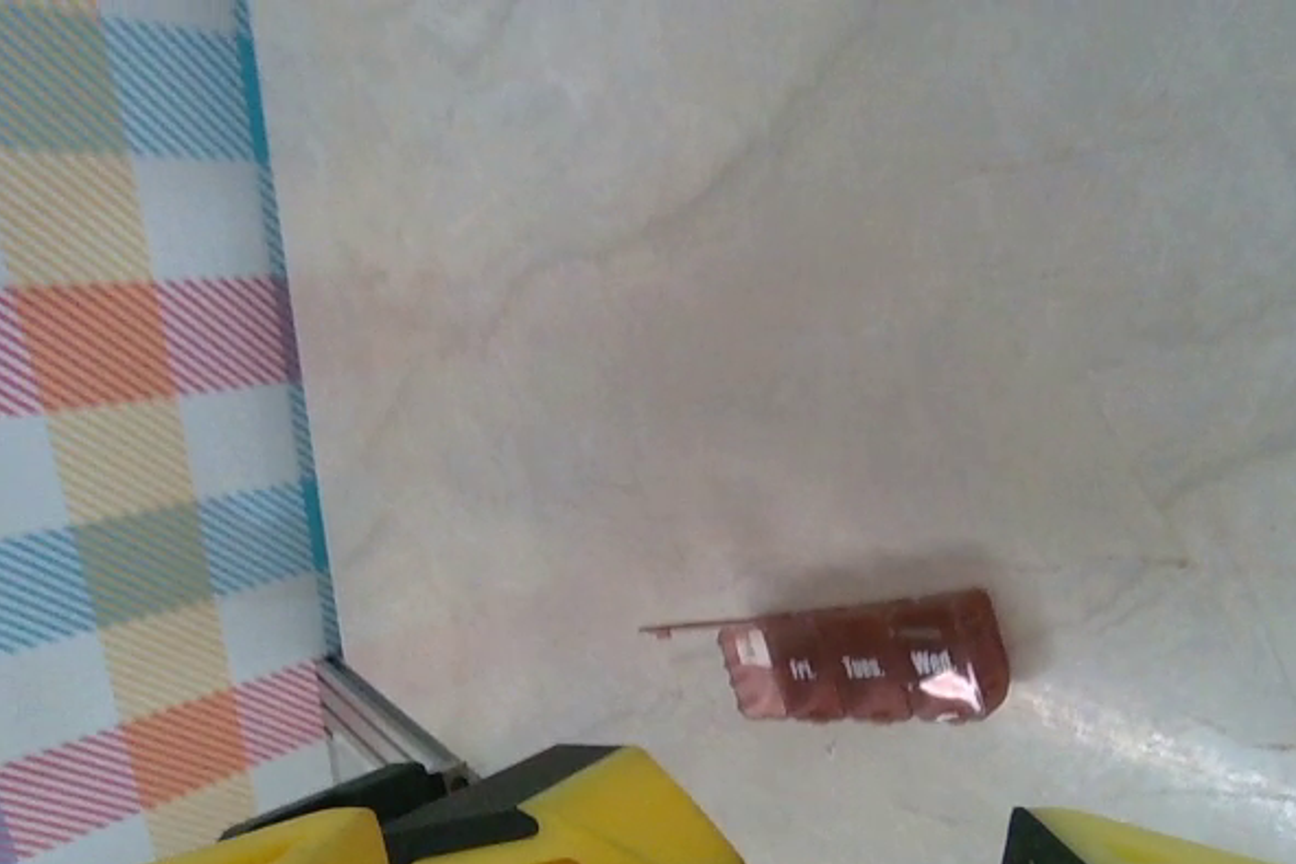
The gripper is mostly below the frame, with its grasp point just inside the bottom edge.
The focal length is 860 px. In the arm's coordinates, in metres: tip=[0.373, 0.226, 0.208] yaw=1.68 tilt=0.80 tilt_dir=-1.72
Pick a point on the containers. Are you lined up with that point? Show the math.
Containers: at (868, 657)
Going straight down, the gripper lands at: (1213, 512)
Error right in the picture: about -0.092 m
Error up in the picture: about -0.063 m
Picture right, in the arm's axes = (cos(yaw), sin(yaw)) = (cos(1.68), sin(1.68)) = (-0.109, 0.994)
Picture up, in the arm's axes = (-sin(yaw), cos(yaw)) = (-0.994, -0.109)
Move = error right * picture right + error up * picture up = -0.092 * (-0.109, 0.994) + (-0.063) * (-0.994, -0.109) = (0.073, -0.085) m
New position = tip + move = (0.373, 0.226) + (0.073, -0.085) = (0.446, 0.141) m
Length of the move = sqrt(0.073^2 + (-0.085)^2) = 0.112 m
Lined up (within 0.02 m)? 0.112 >= 0.02, so no
